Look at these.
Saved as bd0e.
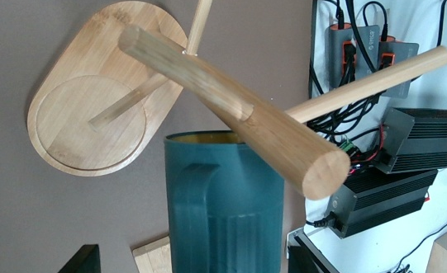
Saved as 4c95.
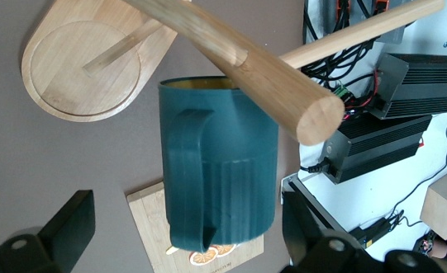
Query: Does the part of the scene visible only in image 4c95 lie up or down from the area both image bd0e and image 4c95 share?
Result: down
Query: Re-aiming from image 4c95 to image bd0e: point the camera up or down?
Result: up
